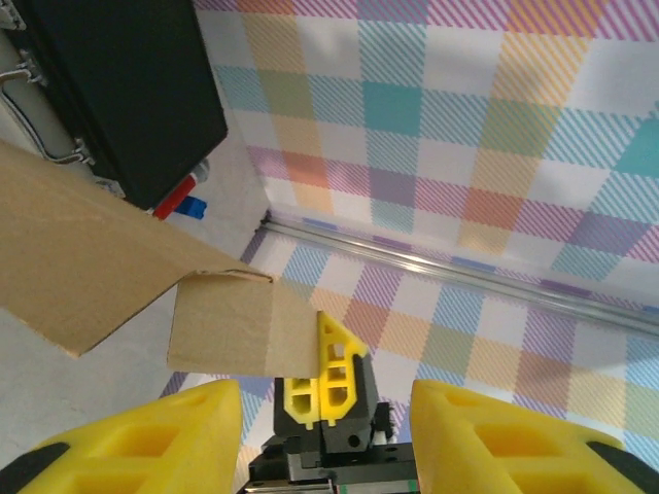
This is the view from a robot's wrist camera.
How far back from the lens is the point at <264, 437>? Measure in centimeters. Format: JSON
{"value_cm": 75.7}
Is the point at <460, 164> at a shallower depth than the point at <470, 386>? Format: JSON
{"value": true}
How far off is the point at <284, 201> from whoever took this picture? Measure in centimeters. Format: JSON
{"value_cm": 92.8}
